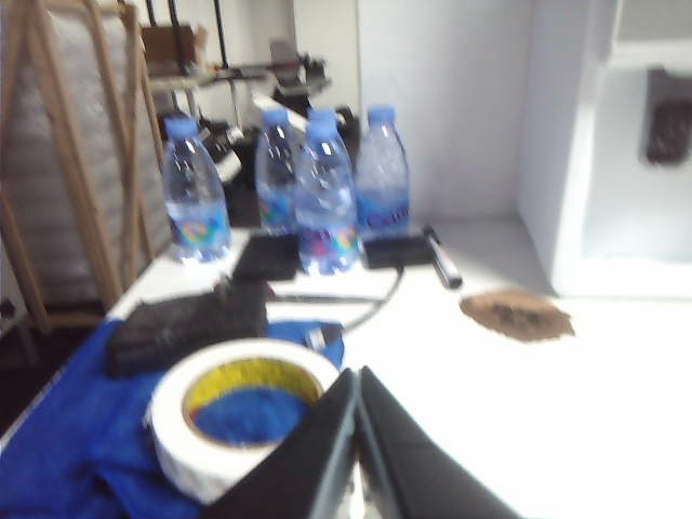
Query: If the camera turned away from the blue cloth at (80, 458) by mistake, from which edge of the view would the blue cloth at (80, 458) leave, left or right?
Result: left
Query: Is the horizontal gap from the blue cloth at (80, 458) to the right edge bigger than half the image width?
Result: yes
